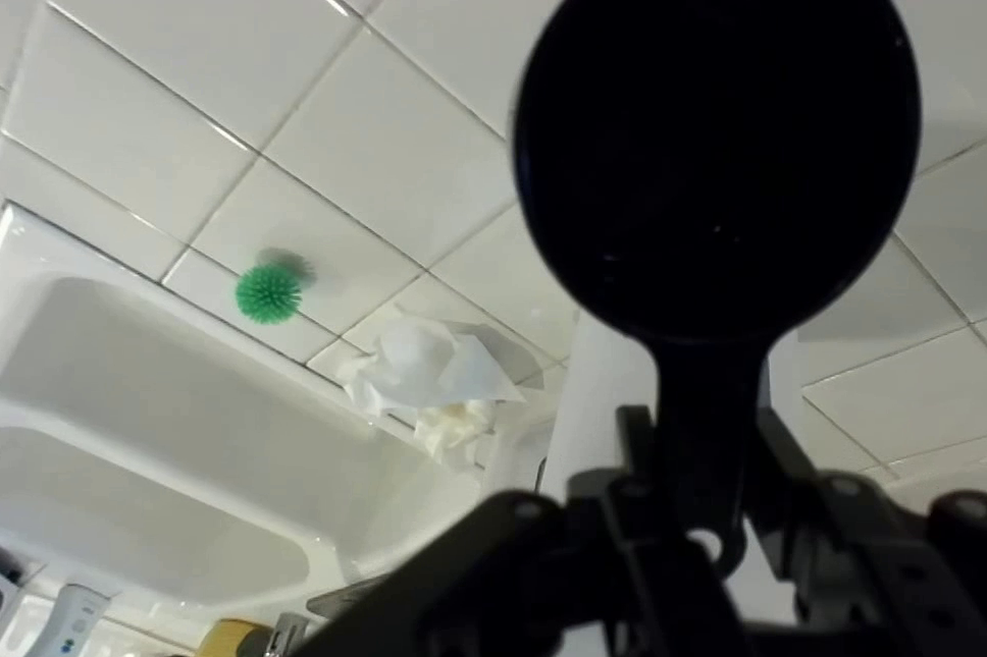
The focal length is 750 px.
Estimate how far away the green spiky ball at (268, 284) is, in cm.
45.8
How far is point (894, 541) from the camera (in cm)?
10.6
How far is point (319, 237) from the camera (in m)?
0.447
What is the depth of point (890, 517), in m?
0.121
